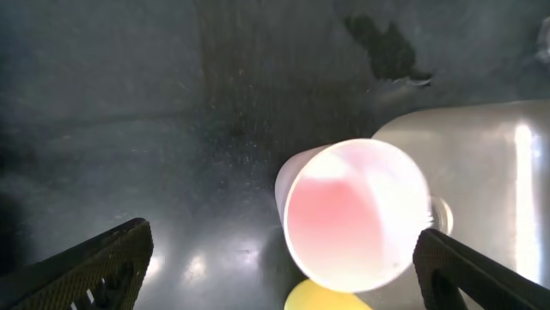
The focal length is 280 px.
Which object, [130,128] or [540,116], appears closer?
[130,128]

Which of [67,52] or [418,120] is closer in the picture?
[67,52]

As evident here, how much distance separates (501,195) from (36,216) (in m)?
0.404

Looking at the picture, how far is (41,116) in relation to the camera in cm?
19.2

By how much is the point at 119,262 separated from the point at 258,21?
197 mm

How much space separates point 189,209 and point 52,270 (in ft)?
0.514

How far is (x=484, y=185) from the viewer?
27.2cm

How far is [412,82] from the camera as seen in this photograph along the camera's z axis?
0.253m

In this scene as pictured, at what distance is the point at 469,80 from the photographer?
0.266m

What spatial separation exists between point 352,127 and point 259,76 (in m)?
0.092

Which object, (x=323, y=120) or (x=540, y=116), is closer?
(x=323, y=120)

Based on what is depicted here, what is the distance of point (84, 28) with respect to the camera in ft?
0.634

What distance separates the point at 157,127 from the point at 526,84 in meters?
0.353

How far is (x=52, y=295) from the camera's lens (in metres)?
0.059

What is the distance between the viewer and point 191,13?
0.207 meters

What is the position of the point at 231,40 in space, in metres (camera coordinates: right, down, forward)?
(-0.030, -0.089, 0.215)

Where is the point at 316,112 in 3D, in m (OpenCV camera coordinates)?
(0.039, -0.036, 0.234)

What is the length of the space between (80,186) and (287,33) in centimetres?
19.5

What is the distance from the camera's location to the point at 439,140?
260mm

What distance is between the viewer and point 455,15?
25.6 cm

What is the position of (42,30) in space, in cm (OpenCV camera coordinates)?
(-15.6, -8.5, 18.9)
